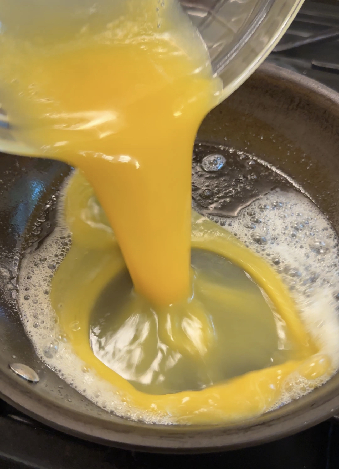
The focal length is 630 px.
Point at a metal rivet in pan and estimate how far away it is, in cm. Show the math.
Pixel: (24, 372)
Edge pixels: (10, 363), (39, 380)
Size in the image = √((39 - 10)² + (380 - 363)²) = 34 px
Physical size ≈ 1.5 cm
Depth = focal length · physical size / size in the image = 630 · 1.5 / 34 = 27.8 cm
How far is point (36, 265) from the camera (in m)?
0.35
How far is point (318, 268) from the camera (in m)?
0.35
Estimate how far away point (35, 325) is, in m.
0.32
